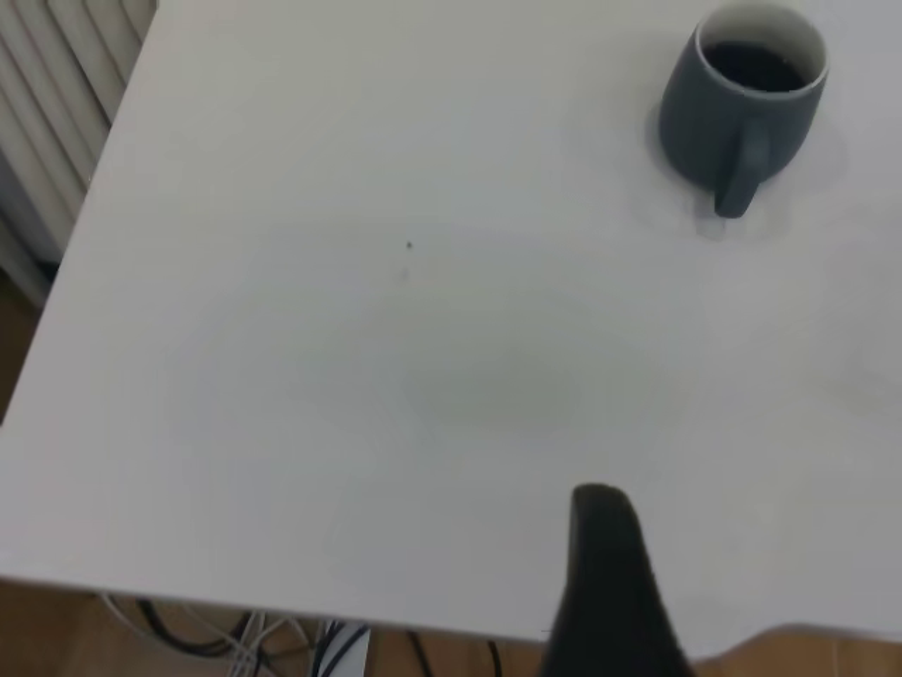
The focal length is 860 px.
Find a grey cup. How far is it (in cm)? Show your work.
Pixel: (743, 103)
Edge pixels: (674, 72), (805, 137)
Size in pixels = sqrt((805 - 674)^2 + (137 - 72)^2) = 146 px
Actual size: about 8.9 cm
Distance from the camera = focal length * actual size / size in pixels = 860 * 8.9 / 146 = 52.4 cm
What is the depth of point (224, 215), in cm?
55.9
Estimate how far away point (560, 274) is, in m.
0.539
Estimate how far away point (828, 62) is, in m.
0.507
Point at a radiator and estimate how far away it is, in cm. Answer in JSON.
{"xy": [57, 85], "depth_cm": 93.9}
